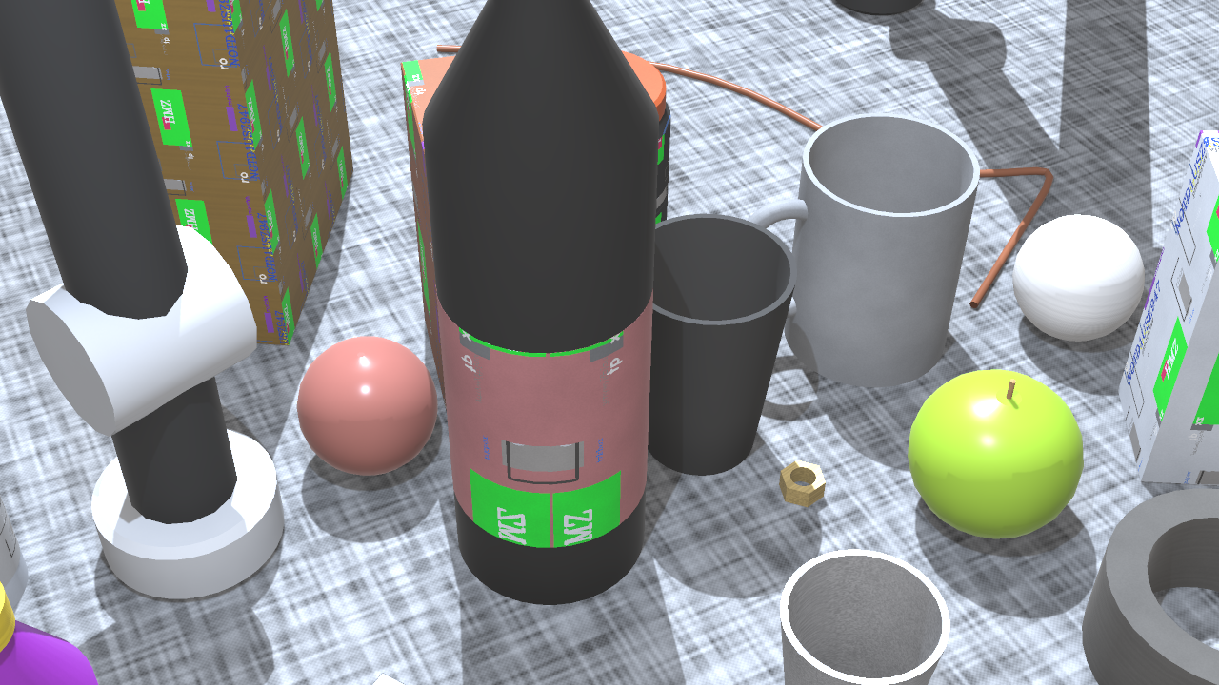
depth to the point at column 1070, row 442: 70.5 centimeters.
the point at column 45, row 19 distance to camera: 53.8 centimeters.
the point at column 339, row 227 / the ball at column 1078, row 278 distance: 41.0 centimeters.
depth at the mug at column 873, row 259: 76.0 centimeters.
